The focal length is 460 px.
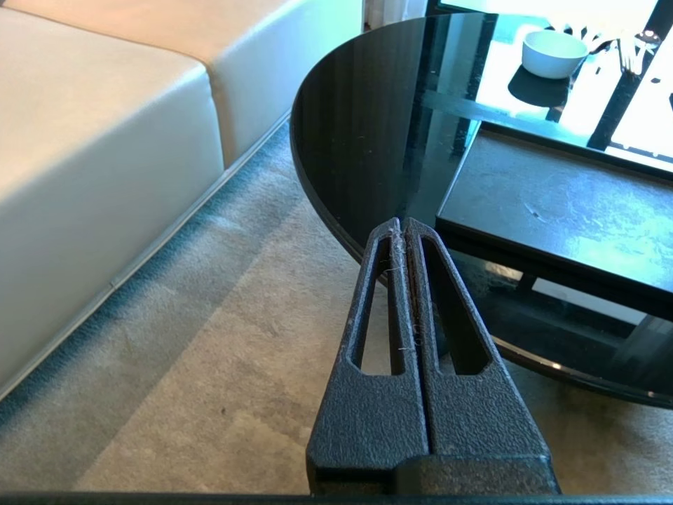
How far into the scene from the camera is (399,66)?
2.700 feet

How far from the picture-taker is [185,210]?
0.996 meters

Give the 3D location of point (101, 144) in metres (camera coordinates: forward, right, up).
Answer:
(0.709, -0.354, 0.162)

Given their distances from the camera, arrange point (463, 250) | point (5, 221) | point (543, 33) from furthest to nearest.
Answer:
1. point (543, 33)
2. point (5, 221)
3. point (463, 250)

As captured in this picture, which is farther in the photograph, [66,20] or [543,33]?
[66,20]

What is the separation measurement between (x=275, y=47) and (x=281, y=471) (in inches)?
36.18

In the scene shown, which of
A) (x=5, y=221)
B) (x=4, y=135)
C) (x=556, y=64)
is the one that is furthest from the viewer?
(x=556, y=64)

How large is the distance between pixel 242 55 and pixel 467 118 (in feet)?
1.760

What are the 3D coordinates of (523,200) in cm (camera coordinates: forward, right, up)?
(55.9, 23.4, 6.4)

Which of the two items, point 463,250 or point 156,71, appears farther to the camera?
point 156,71

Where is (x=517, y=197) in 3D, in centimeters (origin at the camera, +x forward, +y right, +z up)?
(56.5, 22.9, 7.0)

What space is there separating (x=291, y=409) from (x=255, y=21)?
83.1cm

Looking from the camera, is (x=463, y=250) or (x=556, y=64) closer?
(x=463, y=250)

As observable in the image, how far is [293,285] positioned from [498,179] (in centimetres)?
56.5

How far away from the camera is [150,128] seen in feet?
2.624

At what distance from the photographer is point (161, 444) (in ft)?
2.559

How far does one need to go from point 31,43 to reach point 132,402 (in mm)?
694

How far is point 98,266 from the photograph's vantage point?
0.789 m

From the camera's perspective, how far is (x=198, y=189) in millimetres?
1020

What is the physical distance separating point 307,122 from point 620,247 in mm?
449

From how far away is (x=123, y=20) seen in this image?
99.6 centimetres

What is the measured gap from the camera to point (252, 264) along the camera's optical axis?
1.081 m

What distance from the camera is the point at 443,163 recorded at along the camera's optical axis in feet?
2.044
